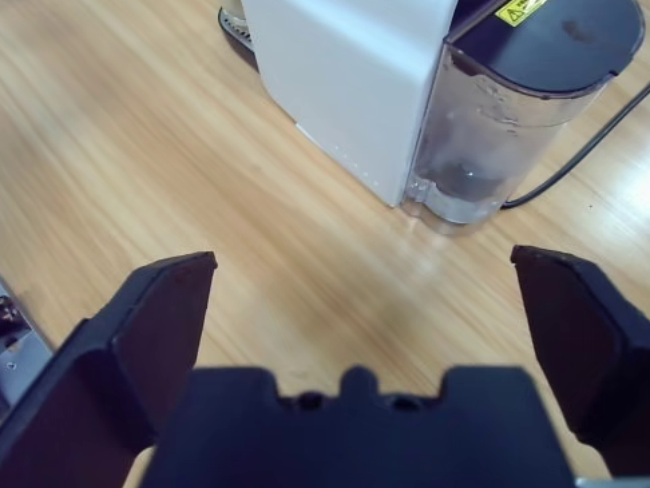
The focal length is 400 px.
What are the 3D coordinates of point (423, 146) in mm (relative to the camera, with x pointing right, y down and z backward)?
(65, -64, -263)

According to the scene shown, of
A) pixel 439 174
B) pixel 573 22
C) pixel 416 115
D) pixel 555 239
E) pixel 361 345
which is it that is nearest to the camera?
pixel 573 22

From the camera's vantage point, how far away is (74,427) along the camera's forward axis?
69 millimetres

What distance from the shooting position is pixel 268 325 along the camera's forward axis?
1.022ft

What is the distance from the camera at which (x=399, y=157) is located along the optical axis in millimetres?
281

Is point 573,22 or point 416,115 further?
point 416,115

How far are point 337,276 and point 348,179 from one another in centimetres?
9.2

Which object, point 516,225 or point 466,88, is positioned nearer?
point 466,88

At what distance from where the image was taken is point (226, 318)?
1.033 feet

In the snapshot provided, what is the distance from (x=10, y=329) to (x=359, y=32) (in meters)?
0.32

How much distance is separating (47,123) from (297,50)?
0.850 ft

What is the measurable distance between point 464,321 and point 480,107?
0.17 metres

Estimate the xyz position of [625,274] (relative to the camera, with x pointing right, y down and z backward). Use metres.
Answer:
(0.253, 0.025, -0.314)

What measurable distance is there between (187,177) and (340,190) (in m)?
0.14

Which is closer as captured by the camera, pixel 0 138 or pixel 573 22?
pixel 573 22

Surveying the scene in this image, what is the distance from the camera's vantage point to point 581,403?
8.0 centimetres

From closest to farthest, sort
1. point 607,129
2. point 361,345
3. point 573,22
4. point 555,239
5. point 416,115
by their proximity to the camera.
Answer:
point 573,22 < point 416,115 < point 361,345 < point 555,239 < point 607,129

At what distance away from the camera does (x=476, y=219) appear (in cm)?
30.8

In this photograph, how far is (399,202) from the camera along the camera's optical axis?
33.7cm

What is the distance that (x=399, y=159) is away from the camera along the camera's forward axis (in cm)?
28.4

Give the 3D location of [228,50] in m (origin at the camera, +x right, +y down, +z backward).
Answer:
(-0.096, -0.194, -0.423)

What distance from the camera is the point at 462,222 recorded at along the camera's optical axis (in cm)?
31.3
